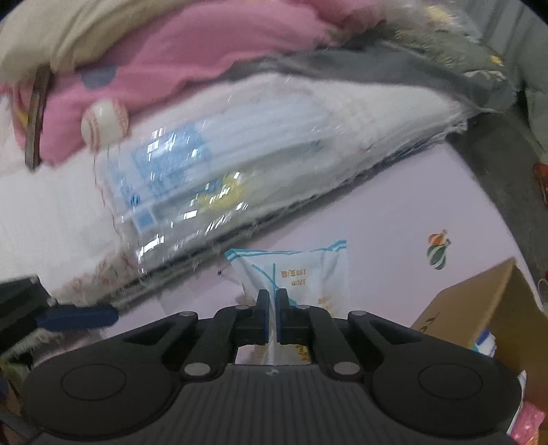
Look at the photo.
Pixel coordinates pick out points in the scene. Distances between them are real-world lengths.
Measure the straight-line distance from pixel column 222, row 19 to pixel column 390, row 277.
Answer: 0.359m
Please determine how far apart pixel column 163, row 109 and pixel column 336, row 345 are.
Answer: 0.304m
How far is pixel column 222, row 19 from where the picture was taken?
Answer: 0.224m
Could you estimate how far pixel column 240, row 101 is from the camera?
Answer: 0.215m
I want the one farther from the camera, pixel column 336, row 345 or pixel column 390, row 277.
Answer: pixel column 390, row 277
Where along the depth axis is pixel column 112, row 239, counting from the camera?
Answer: 0.179m
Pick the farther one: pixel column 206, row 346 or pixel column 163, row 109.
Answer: pixel column 163, row 109
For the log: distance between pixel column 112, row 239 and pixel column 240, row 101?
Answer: 0.167m
